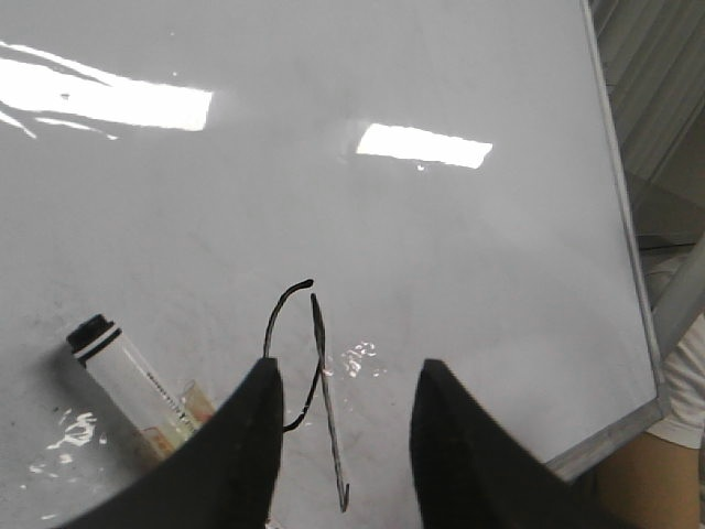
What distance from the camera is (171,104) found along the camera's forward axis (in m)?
0.22

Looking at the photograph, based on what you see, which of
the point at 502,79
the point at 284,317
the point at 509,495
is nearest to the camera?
the point at 509,495

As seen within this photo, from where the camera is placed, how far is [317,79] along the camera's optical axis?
285 millimetres

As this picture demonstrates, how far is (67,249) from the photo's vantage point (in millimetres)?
187

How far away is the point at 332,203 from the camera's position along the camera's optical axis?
0.905ft

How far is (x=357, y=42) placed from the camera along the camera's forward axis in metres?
0.31

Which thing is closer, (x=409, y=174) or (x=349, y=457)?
(x=349, y=457)

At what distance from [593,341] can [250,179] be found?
34.6cm

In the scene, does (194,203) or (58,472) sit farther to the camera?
(194,203)

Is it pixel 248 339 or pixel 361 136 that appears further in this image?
pixel 361 136

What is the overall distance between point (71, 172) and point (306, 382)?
5.06 inches

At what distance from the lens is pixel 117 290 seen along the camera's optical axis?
0.20 m

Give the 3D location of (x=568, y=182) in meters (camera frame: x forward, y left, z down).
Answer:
(0.478, -0.189, -0.053)

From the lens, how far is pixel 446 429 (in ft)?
0.29

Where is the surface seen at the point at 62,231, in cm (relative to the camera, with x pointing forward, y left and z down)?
(18.7, 9.9, -0.4)

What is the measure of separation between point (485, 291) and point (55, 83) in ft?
0.89

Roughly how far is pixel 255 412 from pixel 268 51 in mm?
216

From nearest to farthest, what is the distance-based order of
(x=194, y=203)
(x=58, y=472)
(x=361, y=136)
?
(x=58, y=472), (x=194, y=203), (x=361, y=136)

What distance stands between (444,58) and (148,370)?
11.14 inches

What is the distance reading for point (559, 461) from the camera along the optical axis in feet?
1.27

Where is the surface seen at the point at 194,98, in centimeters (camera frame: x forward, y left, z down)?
(23.1, 6.7, -6.1)

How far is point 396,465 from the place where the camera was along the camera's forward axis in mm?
276

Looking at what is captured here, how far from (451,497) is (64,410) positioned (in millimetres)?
141
